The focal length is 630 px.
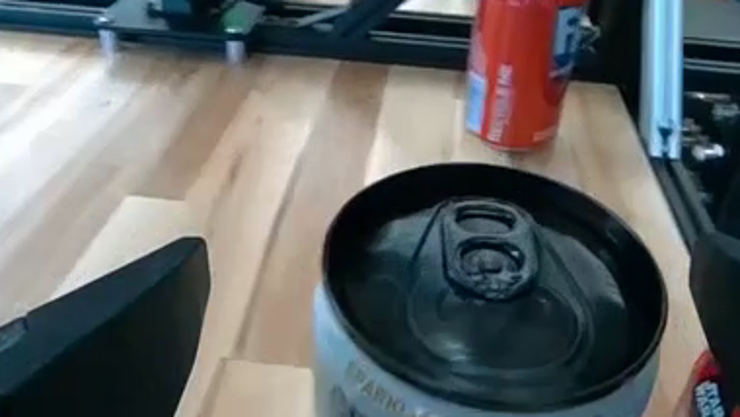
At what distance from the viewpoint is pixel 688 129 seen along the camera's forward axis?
54.8cm

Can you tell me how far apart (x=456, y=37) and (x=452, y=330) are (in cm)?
48.5

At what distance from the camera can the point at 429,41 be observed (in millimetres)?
519

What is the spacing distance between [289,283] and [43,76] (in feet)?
0.99

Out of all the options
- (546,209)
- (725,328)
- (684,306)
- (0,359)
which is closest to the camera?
(0,359)

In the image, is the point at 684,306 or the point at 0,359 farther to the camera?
the point at 684,306

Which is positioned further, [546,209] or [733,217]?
[733,217]

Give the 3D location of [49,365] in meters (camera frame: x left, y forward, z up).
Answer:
(0.033, 0.067, -0.016)

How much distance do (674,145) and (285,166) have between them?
263 mm

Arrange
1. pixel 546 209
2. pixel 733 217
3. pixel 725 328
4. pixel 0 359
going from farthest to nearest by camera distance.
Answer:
1. pixel 733 217
2. pixel 546 209
3. pixel 725 328
4. pixel 0 359

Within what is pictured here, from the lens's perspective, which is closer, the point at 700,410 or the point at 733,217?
the point at 700,410

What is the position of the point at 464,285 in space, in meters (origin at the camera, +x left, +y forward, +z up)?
(-0.015, 0.100, -0.012)

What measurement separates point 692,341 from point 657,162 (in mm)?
157

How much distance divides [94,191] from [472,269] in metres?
0.32

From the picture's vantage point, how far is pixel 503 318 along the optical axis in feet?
0.32

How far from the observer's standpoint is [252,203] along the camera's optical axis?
0.37m

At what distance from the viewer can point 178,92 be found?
475mm

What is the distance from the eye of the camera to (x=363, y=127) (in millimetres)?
441

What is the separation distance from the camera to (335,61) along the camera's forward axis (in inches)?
20.71

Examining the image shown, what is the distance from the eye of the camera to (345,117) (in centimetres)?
45.3

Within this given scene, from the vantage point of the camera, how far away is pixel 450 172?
123 mm

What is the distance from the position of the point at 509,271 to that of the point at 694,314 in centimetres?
25.1

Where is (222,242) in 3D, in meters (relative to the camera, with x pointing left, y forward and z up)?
(0.078, 0.343, -0.018)
